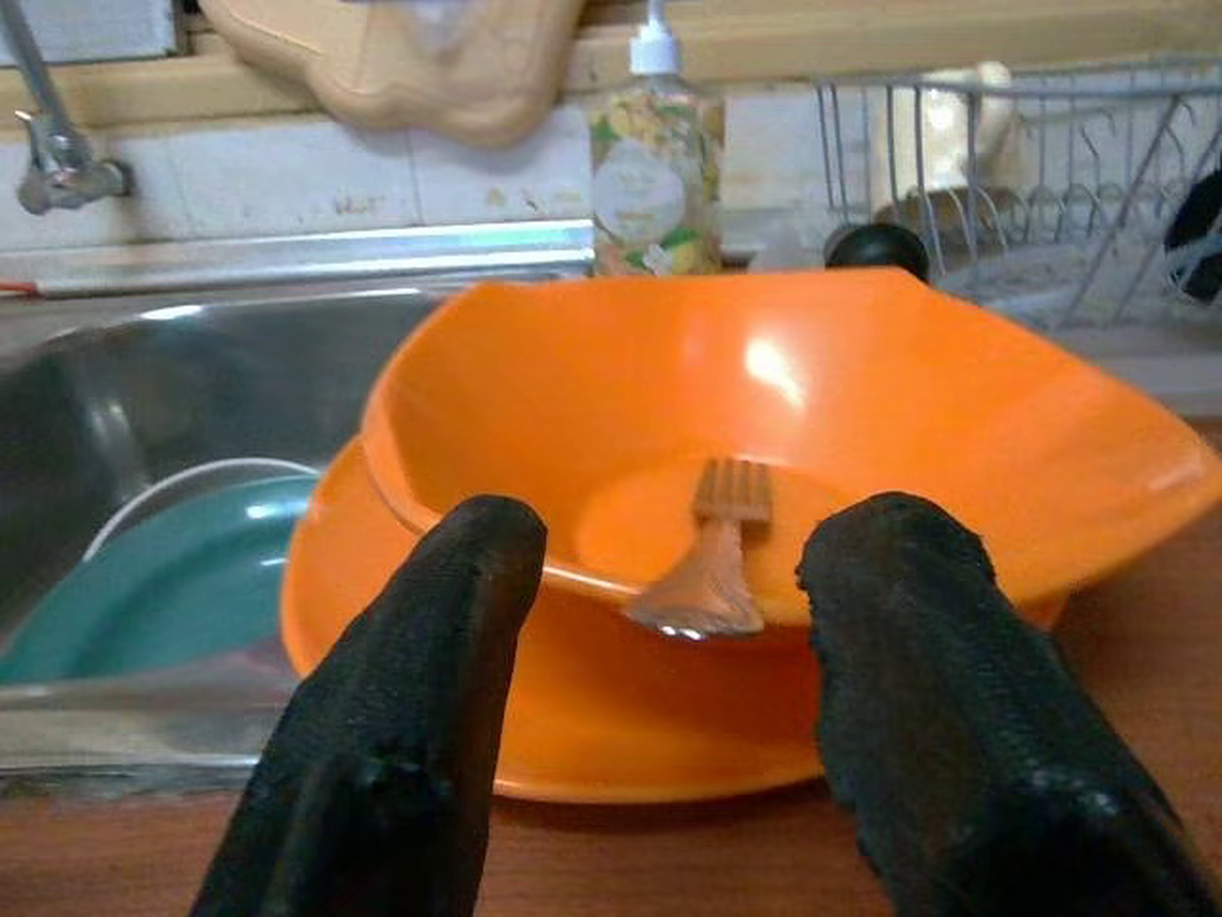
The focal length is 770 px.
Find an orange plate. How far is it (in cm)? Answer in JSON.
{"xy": [569, 396], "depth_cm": 26.0}
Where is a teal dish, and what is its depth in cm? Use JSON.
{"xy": [184, 587], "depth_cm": 42.2}
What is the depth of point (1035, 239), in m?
0.460
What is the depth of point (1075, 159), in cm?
54.3
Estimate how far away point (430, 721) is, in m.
0.063
